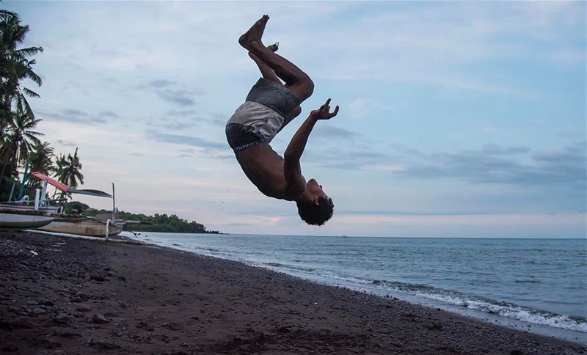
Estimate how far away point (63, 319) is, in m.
6.184
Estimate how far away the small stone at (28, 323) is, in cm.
571.5
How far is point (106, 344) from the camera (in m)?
5.469
